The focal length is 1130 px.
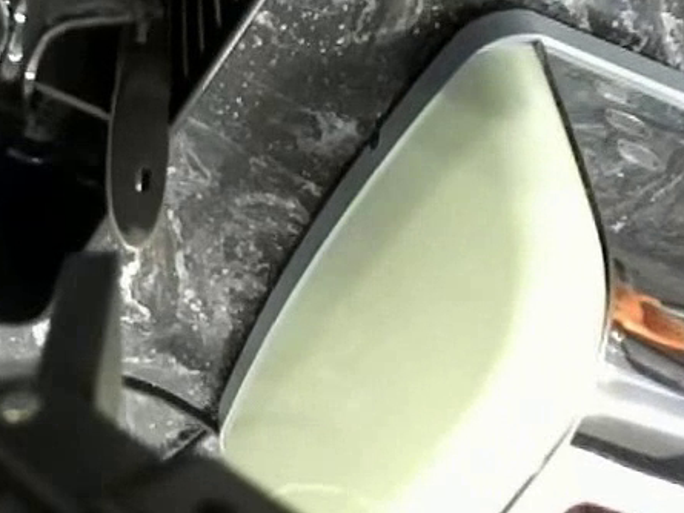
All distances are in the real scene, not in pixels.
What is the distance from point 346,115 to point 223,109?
0.163ft

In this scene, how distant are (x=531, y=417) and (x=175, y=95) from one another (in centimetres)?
14.2

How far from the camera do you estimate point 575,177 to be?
13.95 inches

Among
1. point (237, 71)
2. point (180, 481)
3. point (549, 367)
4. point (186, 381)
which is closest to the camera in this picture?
point (180, 481)

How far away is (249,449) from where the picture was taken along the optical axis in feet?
1.639

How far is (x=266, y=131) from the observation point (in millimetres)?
456

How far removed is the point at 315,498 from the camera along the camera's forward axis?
1.427 ft

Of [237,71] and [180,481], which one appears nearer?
[180,481]

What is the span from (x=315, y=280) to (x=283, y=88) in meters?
0.080

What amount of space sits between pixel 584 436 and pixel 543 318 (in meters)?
0.045

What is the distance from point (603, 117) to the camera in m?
0.389

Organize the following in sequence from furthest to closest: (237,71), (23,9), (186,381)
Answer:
(186,381) > (237,71) > (23,9)

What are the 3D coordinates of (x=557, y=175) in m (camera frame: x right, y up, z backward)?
(0.065, 0.025, -0.355)

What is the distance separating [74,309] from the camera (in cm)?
13.6

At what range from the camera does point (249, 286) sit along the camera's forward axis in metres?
0.510

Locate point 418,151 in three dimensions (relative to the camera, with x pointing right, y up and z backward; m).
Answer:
(0.028, 0.039, -0.417)

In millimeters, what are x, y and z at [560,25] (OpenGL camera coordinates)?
(79, 85, -421)

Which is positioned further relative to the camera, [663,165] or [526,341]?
[663,165]

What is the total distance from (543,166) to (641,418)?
0.081 m

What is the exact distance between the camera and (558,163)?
0.358m

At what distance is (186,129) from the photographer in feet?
1.483

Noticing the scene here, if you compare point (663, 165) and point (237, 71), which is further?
point (237, 71)

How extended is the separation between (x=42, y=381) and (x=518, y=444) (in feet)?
0.834
